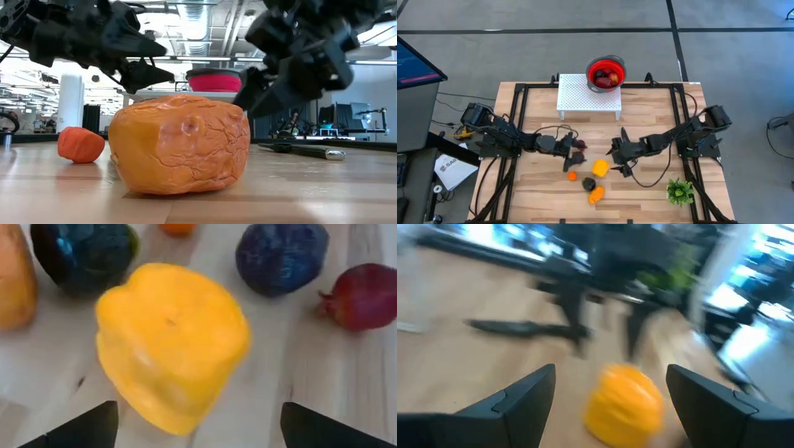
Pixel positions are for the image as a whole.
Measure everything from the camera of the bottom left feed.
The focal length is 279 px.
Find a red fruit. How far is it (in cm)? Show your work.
Pixel: (365, 295)
Opposite edges: (346, 271), (389, 324)
Apparent size = sqrt((389 - 346)^2 + (324 - 271)^2) = 68 px
Real size ≈ 4.6 cm
Depth = focal length * real size / apparent size = 279 * 4.6 / 68 = 18.9 cm
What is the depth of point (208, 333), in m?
0.124
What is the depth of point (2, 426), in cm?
15.3
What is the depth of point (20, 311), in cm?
15.9
